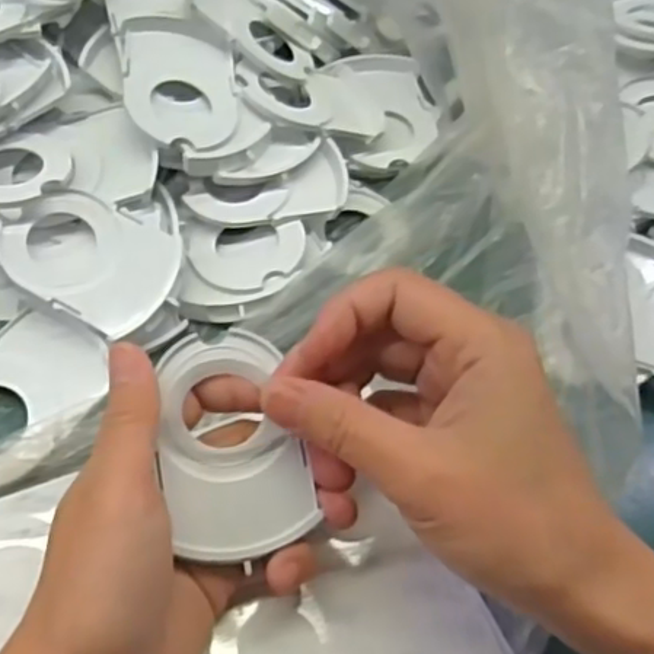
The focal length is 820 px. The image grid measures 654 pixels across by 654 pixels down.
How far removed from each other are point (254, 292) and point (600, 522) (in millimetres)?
171

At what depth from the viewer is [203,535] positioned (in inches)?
11.20

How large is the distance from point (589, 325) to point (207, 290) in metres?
0.159

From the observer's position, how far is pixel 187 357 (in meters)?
0.288

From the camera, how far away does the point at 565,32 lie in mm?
355

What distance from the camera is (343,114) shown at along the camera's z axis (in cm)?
42.9

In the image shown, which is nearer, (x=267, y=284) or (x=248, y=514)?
(x=248, y=514)

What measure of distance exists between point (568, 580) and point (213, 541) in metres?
0.113

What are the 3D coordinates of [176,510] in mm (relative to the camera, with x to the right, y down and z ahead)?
(-52, 62, 283)

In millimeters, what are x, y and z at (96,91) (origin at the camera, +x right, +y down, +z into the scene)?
(-114, -117, 389)

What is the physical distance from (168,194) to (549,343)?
0.184m

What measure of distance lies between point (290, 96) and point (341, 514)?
0.237 metres

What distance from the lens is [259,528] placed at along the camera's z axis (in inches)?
11.42

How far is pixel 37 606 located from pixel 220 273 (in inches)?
6.62

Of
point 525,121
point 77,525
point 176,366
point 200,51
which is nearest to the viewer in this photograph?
point 77,525

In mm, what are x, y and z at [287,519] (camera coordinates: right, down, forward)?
(-15, 66, 293)

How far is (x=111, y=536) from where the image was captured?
0.799ft

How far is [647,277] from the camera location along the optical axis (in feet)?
1.296

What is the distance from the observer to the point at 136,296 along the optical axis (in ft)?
1.120

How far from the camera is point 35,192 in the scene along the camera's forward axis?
339mm

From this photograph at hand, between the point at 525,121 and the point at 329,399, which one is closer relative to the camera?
the point at 329,399

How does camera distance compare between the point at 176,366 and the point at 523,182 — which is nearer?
the point at 176,366

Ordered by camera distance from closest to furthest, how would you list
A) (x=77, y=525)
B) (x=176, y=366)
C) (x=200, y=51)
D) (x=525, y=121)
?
(x=77, y=525) < (x=176, y=366) < (x=525, y=121) < (x=200, y=51)
